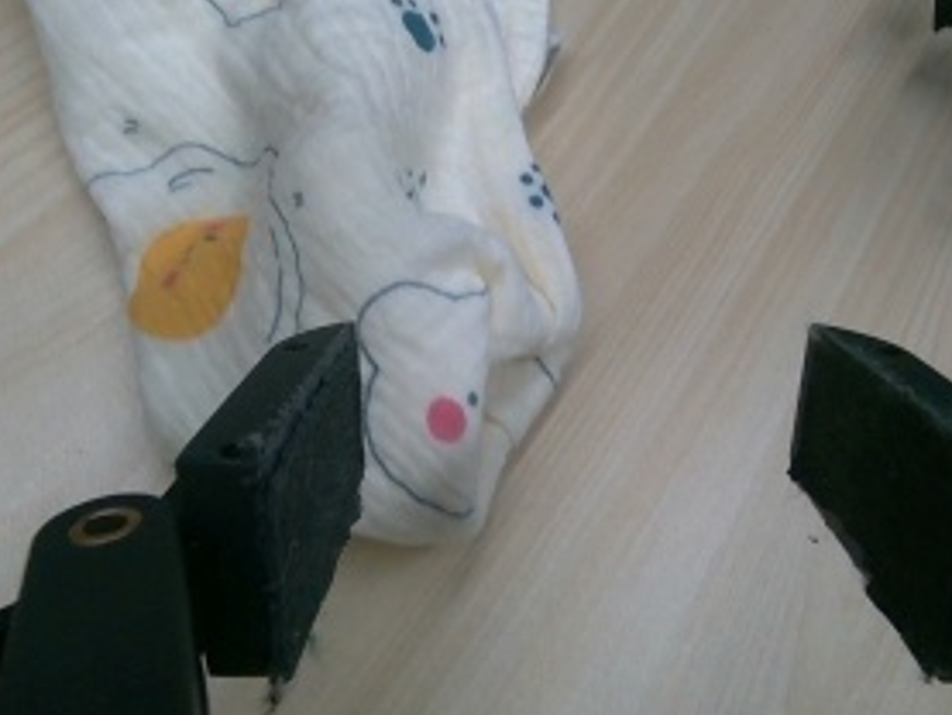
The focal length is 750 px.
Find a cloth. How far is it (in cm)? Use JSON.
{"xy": [321, 139], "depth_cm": 14.8}
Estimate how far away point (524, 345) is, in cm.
16.8
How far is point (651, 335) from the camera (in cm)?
21.2
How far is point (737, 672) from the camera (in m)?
0.179
